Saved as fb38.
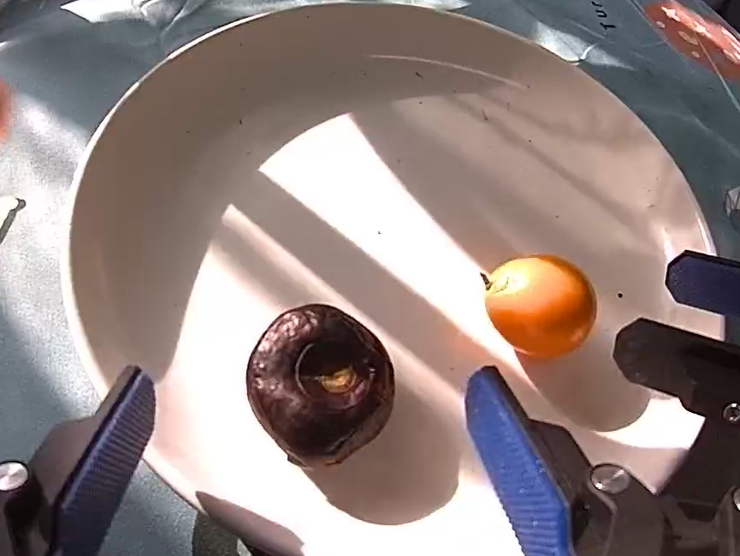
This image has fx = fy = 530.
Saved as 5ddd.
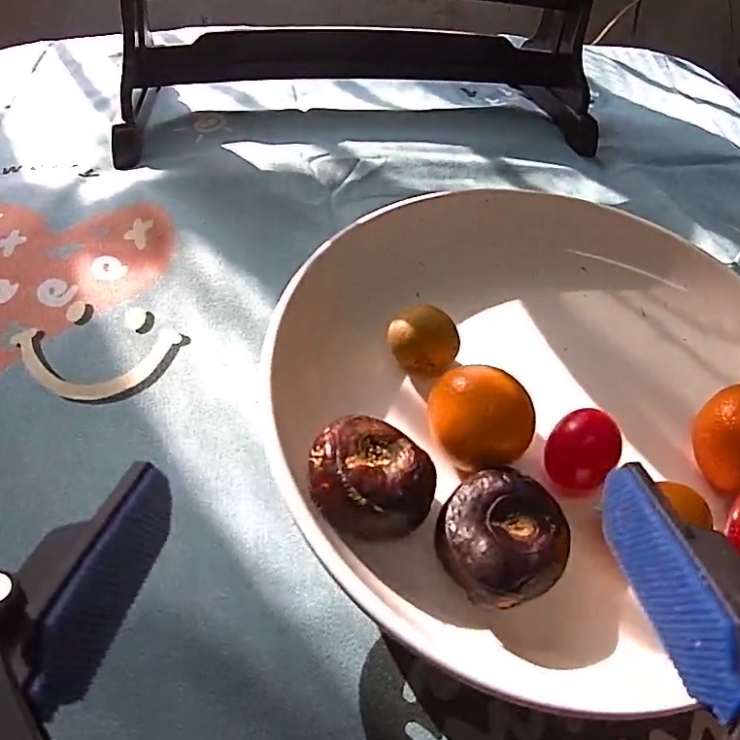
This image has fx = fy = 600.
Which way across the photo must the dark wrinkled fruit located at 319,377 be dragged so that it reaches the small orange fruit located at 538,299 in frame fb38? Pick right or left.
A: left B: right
B
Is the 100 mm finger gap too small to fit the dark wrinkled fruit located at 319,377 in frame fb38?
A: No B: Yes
A
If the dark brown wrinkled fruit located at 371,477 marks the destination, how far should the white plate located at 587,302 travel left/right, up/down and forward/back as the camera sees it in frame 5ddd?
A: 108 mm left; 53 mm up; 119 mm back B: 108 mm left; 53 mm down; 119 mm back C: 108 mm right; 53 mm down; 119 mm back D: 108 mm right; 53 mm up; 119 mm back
B
